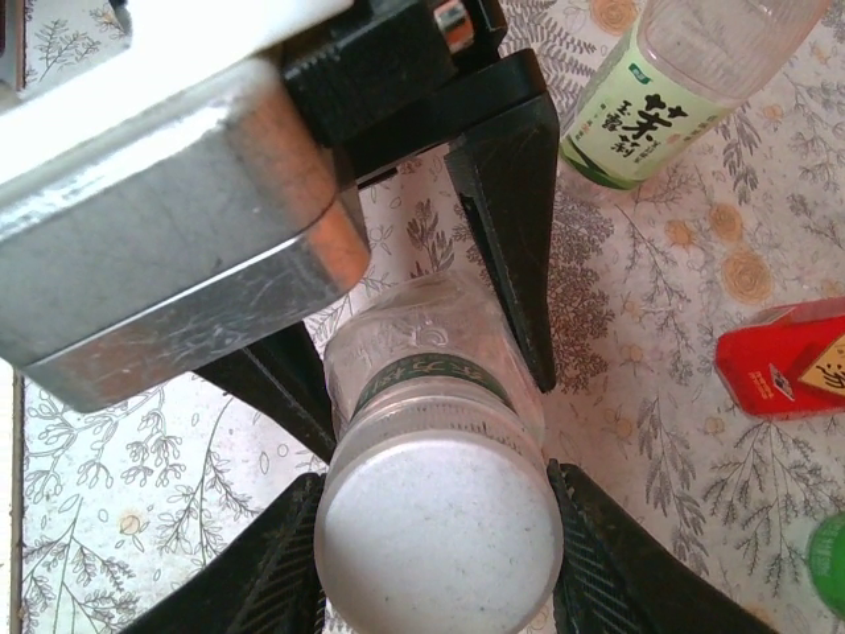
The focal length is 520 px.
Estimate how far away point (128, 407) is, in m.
0.27
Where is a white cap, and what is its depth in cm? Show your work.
Position in the image: (439, 538)
Opposite edges: (316, 532), (561, 532)
Span in the image = 561 − 316 = 245 px
Physical span ≈ 3.7 cm
Depth = focal length × physical span ÷ span in the image = 520 × 3.7 ÷ 245 = 7.9 cm
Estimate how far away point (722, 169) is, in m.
0.36
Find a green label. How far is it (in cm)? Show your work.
Position in the image: (638, 119)
Opposite edges: (589, 83), (673, 157)
Span in the image = √((673 − 589)² + (157 − 83)²) = 112 px
Physical span ≈ 5.8 cm
Depth = focal length × physical span ÷ span in the image = 520 × 5.8 ÷ 112 = 26.9 cm
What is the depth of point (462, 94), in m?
0.10
